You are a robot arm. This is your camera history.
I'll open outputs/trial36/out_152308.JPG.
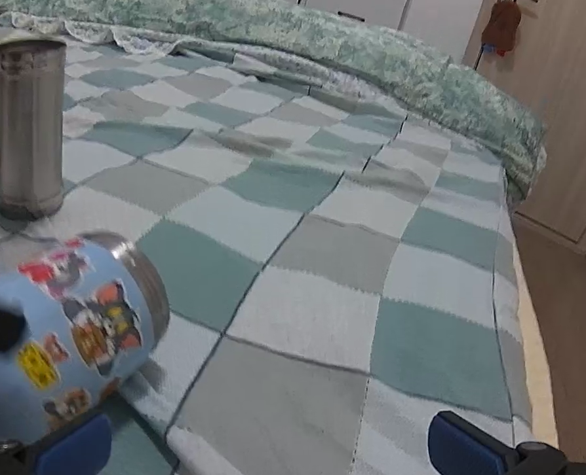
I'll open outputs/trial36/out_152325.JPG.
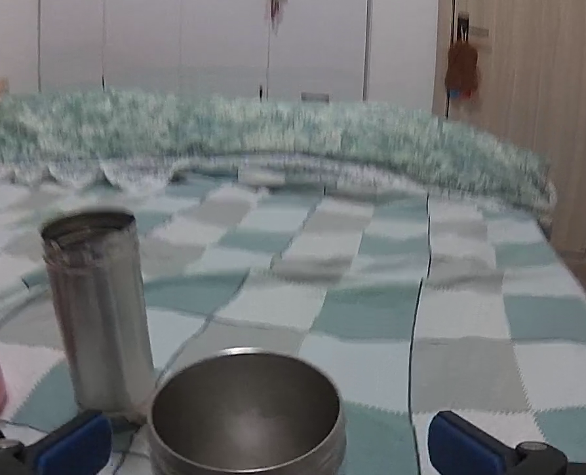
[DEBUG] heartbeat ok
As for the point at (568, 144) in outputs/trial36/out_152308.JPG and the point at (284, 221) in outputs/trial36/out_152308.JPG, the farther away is the point at (568, 144) in outputs/trial36/out_152308.JPG.
